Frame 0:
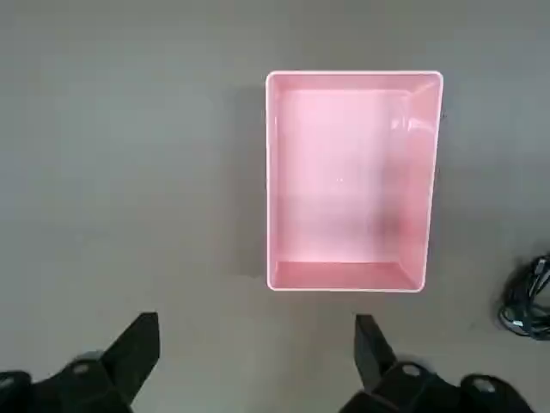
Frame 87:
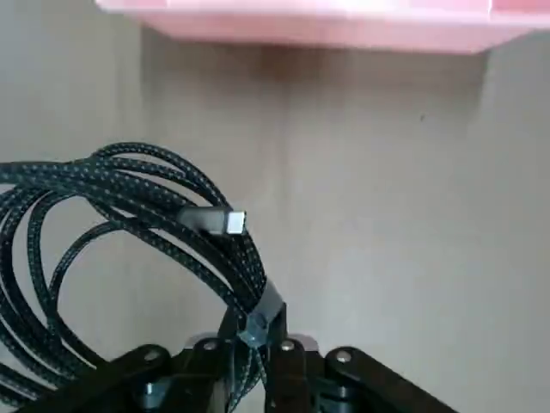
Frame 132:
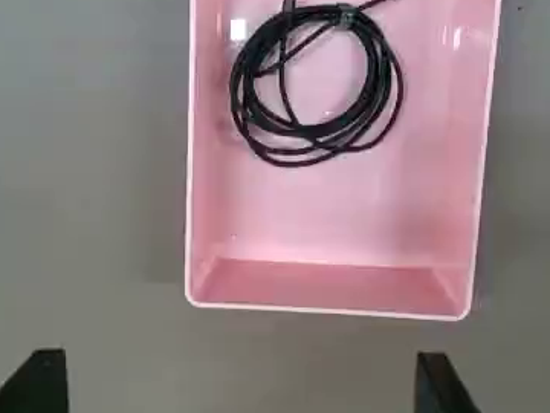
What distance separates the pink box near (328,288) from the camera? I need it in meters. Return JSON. {"value_m": 0.553}
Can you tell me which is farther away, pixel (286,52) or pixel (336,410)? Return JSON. {"value": "pixel (336,410)"}
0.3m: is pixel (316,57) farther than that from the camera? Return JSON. {"value": true}
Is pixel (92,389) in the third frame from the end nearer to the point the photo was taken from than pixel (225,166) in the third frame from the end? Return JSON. {"value": true}
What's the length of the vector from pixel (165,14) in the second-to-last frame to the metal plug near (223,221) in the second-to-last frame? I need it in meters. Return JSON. {"value_m": 0.184}
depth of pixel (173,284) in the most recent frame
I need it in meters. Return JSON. {"value_m": 0.615}
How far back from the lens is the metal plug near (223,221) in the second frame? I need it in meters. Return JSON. {"value_m": 0.140}
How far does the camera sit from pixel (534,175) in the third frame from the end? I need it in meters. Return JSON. {"value_m": 0.568}
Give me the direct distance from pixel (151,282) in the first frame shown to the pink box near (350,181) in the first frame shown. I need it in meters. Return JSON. {"value_m": 0.415}
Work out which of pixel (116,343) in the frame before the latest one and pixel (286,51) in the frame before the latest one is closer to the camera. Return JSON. {"value": "pixel (286,51) in the frame before the latest one"}
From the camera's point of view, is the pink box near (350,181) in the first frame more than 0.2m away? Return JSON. {"value": true}
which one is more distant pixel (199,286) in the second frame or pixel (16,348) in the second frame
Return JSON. {"value": "pixel (199,286) in the second frame"}
